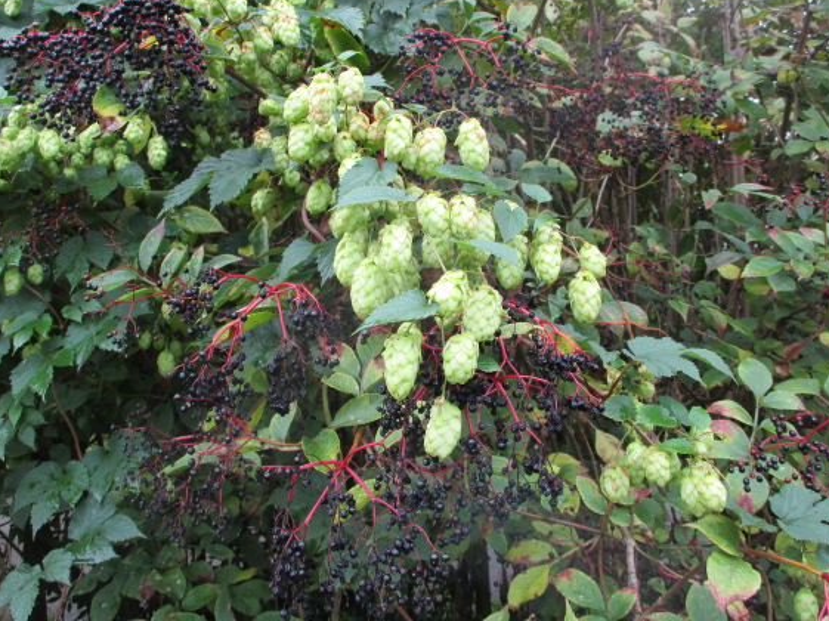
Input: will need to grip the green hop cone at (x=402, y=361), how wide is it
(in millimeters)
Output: 19 mm
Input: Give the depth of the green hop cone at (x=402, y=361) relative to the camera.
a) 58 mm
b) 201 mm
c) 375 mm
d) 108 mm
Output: c) 375 mm
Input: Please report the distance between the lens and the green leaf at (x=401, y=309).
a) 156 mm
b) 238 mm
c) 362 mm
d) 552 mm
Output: c) 362 mm
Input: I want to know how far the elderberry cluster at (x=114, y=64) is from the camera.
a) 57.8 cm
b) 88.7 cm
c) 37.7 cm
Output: a) 57.8 cm
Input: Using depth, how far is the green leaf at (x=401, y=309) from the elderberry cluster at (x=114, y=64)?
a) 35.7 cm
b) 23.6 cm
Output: a) 35.7 cm
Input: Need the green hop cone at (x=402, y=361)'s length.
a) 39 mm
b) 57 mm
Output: a) 39 mm
